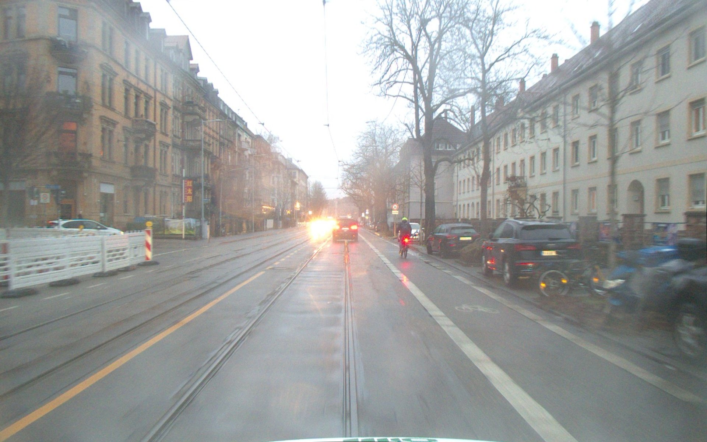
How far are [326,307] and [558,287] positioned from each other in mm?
5250

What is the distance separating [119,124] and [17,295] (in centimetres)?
3298

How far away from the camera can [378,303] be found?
36.5ft

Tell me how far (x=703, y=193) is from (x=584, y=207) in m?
12.2

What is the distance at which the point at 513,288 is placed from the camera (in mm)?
14766

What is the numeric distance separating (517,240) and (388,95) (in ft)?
68.7

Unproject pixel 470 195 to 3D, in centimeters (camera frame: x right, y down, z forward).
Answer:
(1347, -253, 7234)

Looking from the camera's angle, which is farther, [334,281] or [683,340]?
[334,281]

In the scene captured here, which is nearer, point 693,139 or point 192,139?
point 693,139

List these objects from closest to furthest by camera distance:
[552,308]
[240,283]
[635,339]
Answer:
[635,339] → [552,308] → [240,283]

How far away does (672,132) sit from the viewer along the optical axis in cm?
2743

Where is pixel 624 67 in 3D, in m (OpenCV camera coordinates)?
(4.89, -2.63, 10.95)

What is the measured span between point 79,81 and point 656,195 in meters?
35.2

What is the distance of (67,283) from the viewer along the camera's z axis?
14.2 m

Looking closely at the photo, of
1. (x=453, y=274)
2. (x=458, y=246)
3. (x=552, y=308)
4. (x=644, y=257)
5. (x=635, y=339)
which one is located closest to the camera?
(x=635, y=339)

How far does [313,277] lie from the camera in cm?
1630

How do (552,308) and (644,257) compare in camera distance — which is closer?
(644,257)

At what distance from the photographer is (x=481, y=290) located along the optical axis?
14.4 meters

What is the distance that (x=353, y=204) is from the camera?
56107mm

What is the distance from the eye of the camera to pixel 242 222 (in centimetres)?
6208

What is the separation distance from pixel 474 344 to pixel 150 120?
49.0 meters

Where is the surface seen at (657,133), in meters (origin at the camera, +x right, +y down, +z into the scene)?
(14.43, -3.87, 28.82)

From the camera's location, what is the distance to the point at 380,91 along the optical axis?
34037 mm
